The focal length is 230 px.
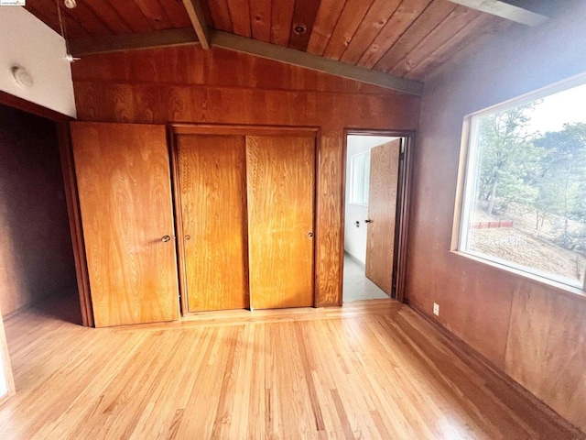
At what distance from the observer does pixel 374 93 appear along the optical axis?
2.22m

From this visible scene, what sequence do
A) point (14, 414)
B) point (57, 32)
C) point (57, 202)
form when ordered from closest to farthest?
point (14, 414)
point (57, 32)
point (57, 202)

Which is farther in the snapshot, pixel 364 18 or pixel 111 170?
pixel 111 170

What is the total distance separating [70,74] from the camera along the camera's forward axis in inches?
74.4

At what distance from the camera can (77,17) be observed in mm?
1640

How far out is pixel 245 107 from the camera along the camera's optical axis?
82.0 inches

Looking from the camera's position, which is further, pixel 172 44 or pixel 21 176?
pixel 21 176

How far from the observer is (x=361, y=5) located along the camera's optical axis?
4.60ft

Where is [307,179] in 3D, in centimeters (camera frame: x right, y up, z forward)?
(14, 41, 228)

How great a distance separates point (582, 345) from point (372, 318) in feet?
4.40

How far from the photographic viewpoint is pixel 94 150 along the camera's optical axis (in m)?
1.89

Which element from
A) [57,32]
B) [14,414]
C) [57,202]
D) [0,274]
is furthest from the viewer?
[57,202]

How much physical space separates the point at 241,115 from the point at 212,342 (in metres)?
2.02

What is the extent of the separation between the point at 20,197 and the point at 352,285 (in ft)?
12.8

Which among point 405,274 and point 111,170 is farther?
point 405,274

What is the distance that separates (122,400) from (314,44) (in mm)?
2895

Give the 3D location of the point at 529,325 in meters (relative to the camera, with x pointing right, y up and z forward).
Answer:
(1.44, -0.64, 1.37)

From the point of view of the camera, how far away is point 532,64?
1330 millimetres

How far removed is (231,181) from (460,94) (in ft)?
6.85

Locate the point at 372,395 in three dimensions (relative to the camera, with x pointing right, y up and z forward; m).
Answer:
(0.49, -1.09, 1.40)

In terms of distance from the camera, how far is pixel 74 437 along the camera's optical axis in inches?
46.0

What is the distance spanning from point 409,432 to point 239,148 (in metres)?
2.36

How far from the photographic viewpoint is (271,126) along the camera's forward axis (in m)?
2.13
